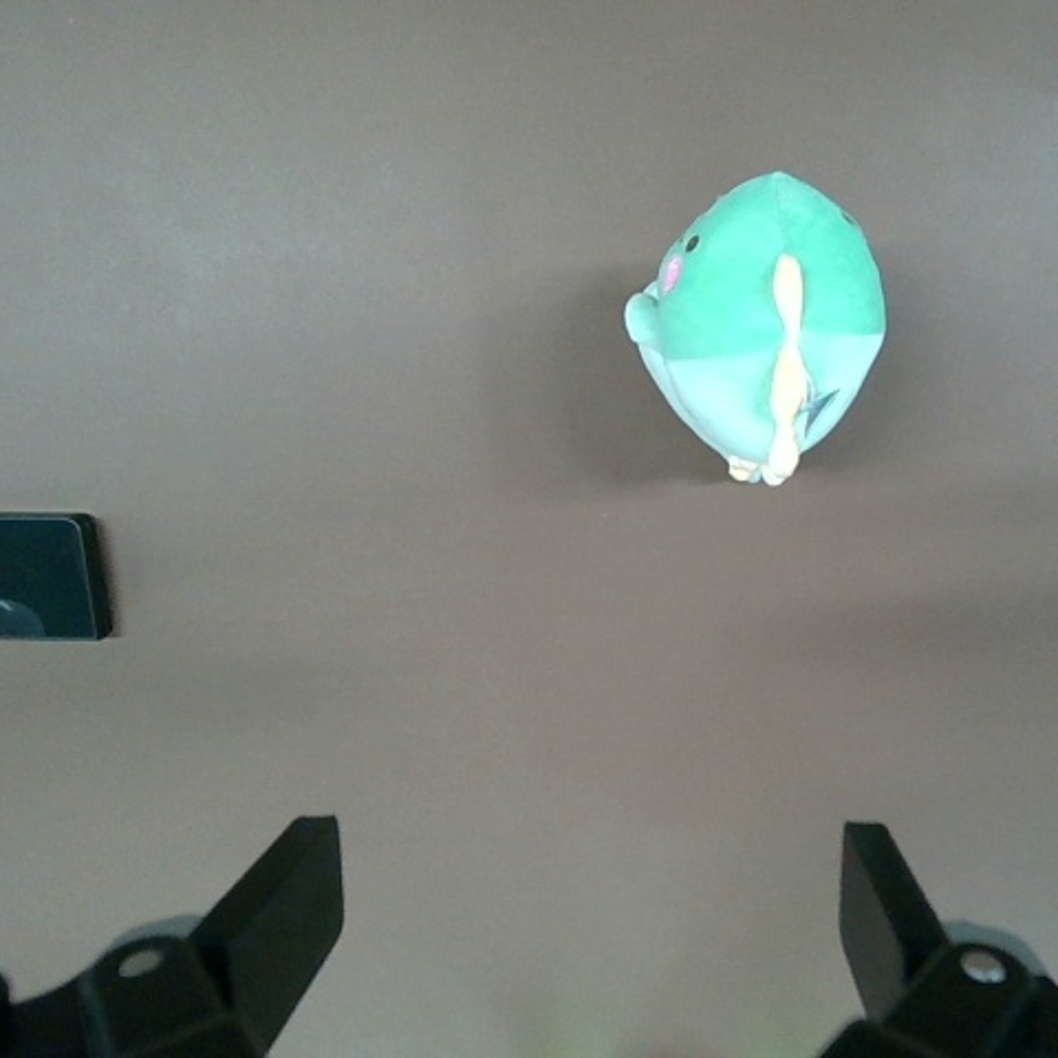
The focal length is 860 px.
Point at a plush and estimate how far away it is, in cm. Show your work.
Position in the image: (754, 329)
Opposite edges: (681, 415), (856, 223)
Size in the image = sqrt((856 - 681)^2 + (415 - 223)^2) = 260 px
Actual size: about 11.5 cm
Depth = focal length * actual size / size in the image = 860 * 11.5 / 260 = 38.0 cm
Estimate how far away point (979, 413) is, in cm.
54.5
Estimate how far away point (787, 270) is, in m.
0.35
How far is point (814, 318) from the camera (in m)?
0.35
